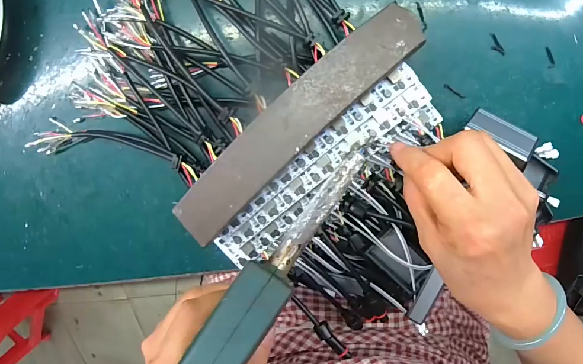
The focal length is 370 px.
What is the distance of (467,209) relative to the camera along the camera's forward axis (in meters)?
0.168

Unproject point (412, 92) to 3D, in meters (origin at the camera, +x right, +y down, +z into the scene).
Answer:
(0.080, -0.062, 0.233)

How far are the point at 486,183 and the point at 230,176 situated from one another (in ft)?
0.504

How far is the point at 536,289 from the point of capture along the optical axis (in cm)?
19.5

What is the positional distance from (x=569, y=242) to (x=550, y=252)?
0.040m

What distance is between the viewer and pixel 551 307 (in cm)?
21.1

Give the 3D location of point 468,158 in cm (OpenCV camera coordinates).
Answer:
(9.5, -1.4, 18.2)

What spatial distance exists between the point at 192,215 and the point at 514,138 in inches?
8.85

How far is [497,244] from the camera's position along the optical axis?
0.530 ft

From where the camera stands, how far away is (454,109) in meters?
0.256

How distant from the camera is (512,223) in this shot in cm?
16.0

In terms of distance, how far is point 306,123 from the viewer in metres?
0.221

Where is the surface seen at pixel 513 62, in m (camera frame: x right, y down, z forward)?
(0.171, -0.101, 0.242)

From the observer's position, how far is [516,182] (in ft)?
0.569

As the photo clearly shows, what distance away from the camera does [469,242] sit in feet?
0.540

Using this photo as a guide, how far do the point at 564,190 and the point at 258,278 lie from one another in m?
0.272

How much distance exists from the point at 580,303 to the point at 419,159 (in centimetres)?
59.0
